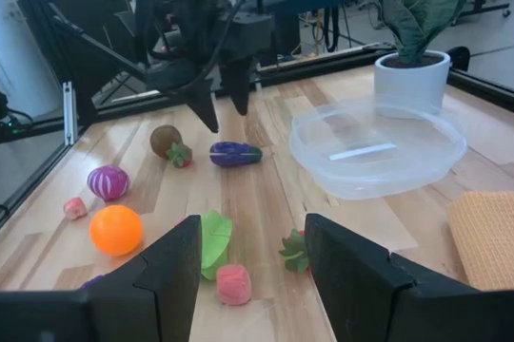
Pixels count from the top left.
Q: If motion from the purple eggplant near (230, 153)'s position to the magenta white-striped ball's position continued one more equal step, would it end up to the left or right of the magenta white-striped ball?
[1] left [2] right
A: [1] left
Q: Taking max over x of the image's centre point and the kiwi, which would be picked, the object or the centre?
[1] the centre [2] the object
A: [1] the centre
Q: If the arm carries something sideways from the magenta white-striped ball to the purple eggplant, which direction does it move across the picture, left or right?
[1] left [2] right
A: [2] right
